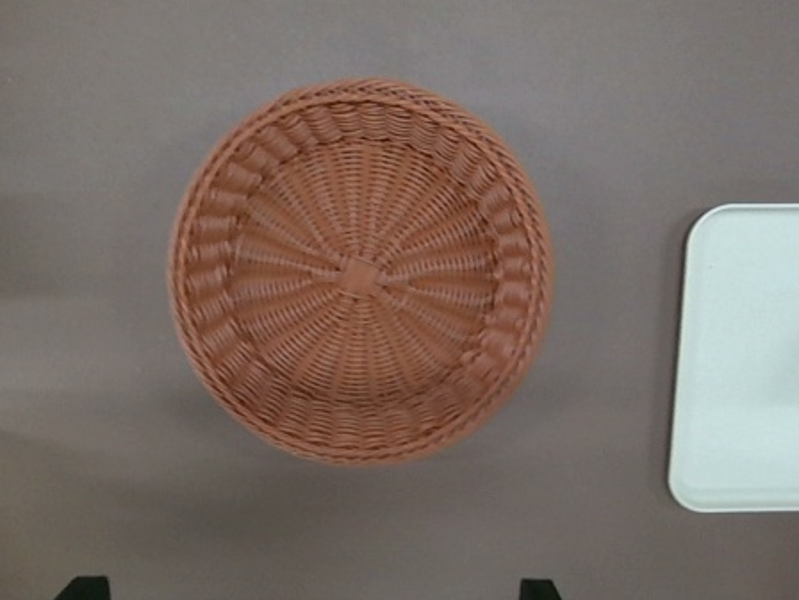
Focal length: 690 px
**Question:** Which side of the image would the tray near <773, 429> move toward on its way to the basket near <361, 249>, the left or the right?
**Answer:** Left.

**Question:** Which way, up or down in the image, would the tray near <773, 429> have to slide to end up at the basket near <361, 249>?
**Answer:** Up.

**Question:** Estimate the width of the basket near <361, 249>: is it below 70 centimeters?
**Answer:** Yes.

